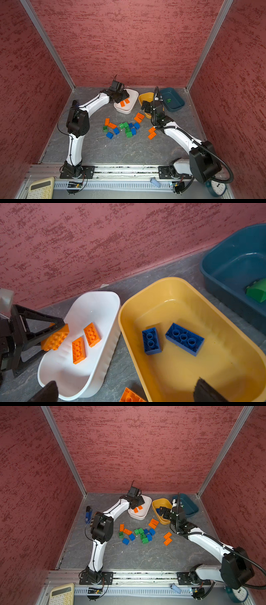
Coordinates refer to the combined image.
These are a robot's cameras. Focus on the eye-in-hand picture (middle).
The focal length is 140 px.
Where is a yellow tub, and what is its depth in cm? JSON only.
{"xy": [207, 372], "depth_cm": 24.3}
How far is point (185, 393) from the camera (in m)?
0.241
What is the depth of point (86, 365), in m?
0.354
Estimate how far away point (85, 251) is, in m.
0.433
